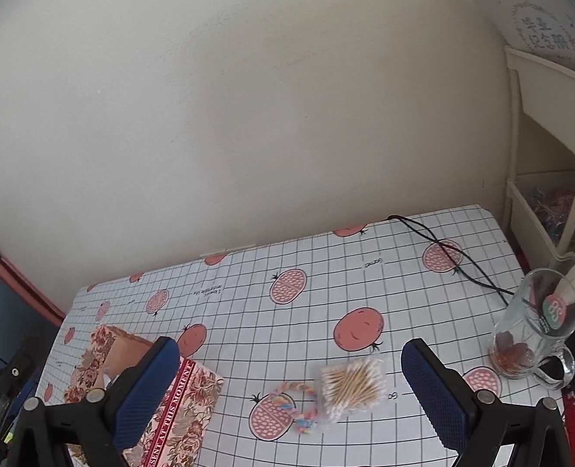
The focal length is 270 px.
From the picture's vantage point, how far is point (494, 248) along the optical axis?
1.089 feet

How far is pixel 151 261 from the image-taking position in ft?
2.325

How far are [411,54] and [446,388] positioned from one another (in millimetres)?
440

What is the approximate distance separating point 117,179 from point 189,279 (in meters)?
0.301

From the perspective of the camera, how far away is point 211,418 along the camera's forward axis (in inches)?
12.03

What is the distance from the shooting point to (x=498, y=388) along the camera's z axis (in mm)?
198

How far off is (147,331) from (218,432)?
0.292 m

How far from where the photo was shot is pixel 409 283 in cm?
35.7

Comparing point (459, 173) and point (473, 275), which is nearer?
point (473, 275)

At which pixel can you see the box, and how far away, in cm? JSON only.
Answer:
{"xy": [179, 424], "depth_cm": 25.4}

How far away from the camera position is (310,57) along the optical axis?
1.132ft

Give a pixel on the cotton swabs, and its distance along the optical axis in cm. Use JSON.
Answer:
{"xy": [353, 382], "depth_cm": 26.2}

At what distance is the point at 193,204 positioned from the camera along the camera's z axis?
0.563m

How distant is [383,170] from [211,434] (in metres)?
0.524

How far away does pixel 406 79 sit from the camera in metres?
0.344

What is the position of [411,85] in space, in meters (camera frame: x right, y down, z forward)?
(0.198, -0.245, 0.349)

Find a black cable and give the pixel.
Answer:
[467,256]

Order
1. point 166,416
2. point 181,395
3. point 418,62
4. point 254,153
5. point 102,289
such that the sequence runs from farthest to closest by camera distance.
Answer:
point 102,289, point 254,153, point 418,62, point 181,395, point 166,416

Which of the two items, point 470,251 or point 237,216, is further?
point 237,216

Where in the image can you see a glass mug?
[536, 328]

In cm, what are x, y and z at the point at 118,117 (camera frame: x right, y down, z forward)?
(-34.0, -24.6, 42.4)
